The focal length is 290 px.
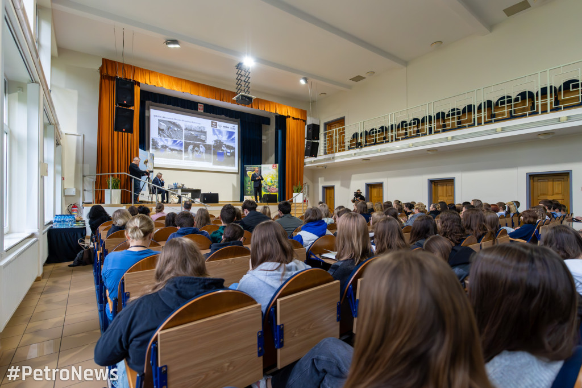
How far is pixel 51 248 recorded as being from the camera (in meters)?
5.11

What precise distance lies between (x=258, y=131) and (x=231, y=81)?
2715 millimetres

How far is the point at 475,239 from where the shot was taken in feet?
9.26

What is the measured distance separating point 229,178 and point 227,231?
390 inches

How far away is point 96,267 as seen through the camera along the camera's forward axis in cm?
342

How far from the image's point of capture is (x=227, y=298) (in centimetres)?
123

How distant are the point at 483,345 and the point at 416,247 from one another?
5.82 feet

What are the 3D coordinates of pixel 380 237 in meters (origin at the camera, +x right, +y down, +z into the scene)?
(0.73, 0.35, 2.37)

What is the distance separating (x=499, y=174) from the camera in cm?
792

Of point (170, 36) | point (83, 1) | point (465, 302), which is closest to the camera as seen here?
point (465, 302)

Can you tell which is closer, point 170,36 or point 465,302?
point 465,302

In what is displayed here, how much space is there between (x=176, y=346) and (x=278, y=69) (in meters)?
10.0

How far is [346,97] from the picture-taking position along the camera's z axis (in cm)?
1241

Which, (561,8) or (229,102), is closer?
(561,8)

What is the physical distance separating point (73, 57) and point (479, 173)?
483 inches

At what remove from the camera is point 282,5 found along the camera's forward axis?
6.85m

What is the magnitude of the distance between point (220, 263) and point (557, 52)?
9446 millimetres

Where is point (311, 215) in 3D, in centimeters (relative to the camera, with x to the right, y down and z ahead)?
(25, 26, 350)

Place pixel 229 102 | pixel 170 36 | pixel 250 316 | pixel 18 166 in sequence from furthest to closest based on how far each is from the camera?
pixel 229 102
pixel 170 36
pixel 18 166
pixel 250 316

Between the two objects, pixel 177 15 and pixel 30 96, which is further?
pixel 177 15

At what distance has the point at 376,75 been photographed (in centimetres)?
1122

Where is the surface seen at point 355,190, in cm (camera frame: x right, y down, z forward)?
(261, -15, 1180)

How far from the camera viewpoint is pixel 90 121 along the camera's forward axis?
28.4 ft
